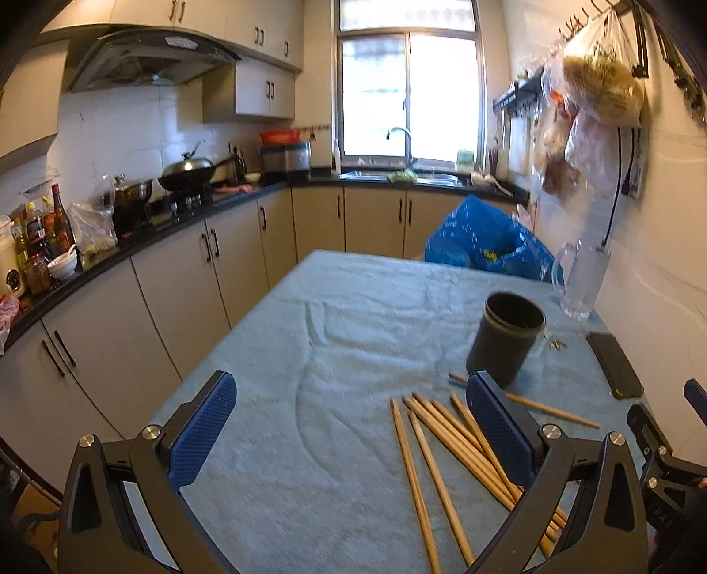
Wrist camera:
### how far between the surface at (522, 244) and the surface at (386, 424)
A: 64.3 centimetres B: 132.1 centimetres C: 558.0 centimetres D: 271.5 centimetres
A

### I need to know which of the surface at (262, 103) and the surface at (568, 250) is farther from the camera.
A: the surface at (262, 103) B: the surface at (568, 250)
A

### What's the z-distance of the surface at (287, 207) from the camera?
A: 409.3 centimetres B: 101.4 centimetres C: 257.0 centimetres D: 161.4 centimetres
D

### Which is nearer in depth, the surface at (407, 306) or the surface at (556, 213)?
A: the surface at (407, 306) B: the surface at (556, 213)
A

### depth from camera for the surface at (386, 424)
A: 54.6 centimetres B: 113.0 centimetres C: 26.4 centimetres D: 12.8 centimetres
C

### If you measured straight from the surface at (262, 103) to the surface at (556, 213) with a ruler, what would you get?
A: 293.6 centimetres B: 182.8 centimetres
B

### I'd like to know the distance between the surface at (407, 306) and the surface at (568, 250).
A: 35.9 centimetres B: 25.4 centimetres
A

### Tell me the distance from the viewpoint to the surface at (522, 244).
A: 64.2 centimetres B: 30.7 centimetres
A

